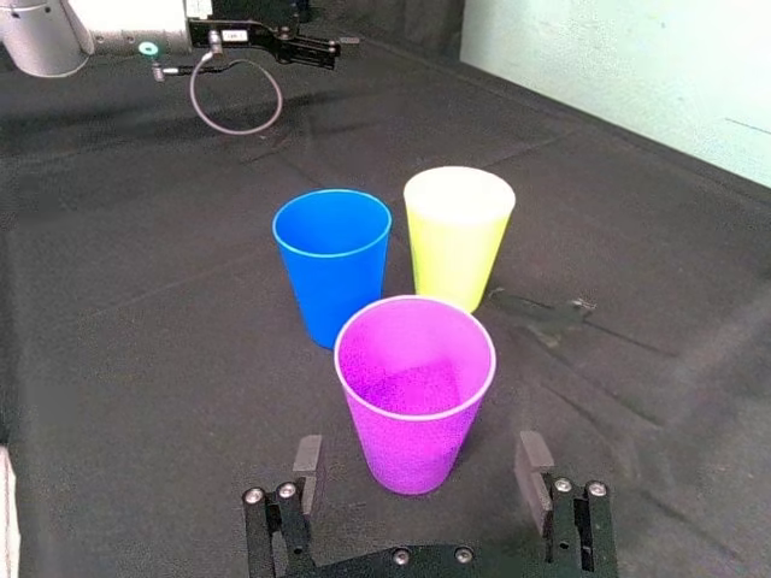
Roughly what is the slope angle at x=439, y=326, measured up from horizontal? ~85°
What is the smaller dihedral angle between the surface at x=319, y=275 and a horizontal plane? ~82°
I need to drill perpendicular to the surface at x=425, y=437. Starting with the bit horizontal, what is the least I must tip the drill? ~8°
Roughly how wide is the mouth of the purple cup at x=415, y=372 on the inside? ~6.1 centimeters
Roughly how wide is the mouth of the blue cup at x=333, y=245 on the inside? ~6.0 centimeters
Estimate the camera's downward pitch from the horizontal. ~42°
